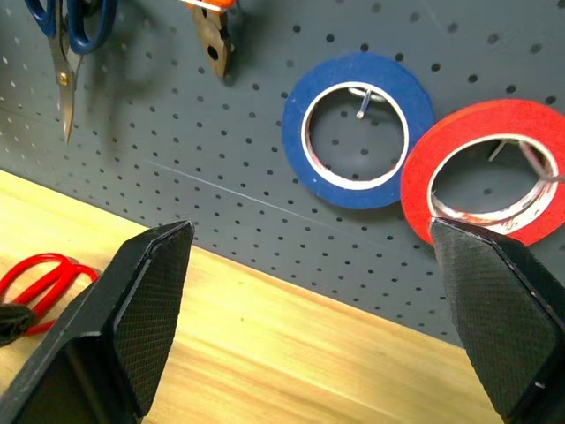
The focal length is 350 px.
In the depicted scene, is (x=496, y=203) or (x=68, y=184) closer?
(x=496, y=203)

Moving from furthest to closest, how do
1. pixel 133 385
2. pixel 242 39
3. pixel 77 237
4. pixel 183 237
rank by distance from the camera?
pixel 77 237 → pixel 242 39 → pixel 183 237 → pixel 133 385

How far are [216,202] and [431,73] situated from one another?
0.740 ft

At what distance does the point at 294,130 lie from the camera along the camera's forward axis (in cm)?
26.3

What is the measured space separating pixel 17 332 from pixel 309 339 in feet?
0.860

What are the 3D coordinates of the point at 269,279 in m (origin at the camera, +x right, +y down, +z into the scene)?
(-0.008, 0.077, 0.391)

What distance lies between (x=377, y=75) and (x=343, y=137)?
57mm

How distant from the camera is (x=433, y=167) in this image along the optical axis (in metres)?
0.226

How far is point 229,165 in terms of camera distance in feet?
1.057

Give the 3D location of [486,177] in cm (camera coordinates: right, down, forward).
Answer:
(15.1, -2.5, 24.6)

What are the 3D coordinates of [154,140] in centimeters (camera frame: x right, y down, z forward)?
(-11.7, -6.9, 33.2)

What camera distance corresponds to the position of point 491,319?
0.075 m

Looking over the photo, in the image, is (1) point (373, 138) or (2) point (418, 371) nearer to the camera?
(1) point (373, 138)

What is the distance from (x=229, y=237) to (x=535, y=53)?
0.298m

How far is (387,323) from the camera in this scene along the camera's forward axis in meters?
0.372

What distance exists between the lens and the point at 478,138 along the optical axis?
0.679 ft

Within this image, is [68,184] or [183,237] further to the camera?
[68,184]

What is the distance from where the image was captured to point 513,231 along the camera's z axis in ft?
0.794

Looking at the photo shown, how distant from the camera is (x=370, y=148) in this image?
266 mm

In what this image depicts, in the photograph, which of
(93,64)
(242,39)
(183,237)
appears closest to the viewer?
(183,237)

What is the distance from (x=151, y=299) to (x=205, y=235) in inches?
12.82

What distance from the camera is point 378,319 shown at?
0.375 m

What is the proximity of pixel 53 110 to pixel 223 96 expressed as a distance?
20.7cm
